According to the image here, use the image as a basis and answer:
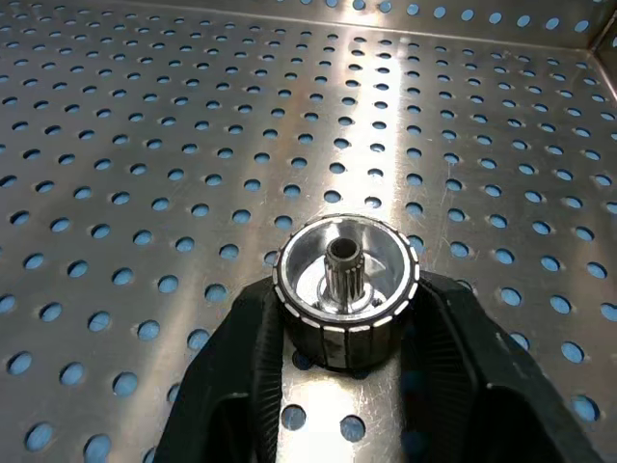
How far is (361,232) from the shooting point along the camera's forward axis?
11.4 cm

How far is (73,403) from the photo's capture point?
0.10m

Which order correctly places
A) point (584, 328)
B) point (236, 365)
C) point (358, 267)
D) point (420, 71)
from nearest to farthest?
point (236, 365) → point (358, 267) → point (584, 328) → point (420, 71)

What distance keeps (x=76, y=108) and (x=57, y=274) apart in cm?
10.1

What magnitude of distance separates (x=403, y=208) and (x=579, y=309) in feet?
0.22

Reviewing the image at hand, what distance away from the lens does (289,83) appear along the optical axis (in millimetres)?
196

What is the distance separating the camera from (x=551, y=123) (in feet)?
0.59

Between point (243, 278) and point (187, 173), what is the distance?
5.8 centimetres

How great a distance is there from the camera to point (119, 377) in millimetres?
106

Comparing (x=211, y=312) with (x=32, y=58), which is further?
(x=32, y=58)

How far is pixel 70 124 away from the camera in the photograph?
0.17m

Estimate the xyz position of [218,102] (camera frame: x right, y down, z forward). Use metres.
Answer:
(-0.045, -0.065, 0.186)

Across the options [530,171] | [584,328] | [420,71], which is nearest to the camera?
[584,328]

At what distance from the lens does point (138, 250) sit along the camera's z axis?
133 mm

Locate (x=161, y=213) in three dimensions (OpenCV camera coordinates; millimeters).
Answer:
(-56, -8, 143)

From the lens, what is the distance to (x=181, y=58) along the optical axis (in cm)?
20.9

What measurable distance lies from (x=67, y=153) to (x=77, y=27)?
4.70 inches

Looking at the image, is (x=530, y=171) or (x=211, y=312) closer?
(x=211, y=312)

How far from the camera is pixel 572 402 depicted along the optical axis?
0.10 metres

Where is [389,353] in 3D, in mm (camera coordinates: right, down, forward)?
(22, 32, 102)

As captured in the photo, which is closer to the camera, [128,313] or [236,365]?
[236,365]

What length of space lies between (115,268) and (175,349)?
0.04 metres

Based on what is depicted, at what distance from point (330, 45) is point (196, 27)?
8.4cm
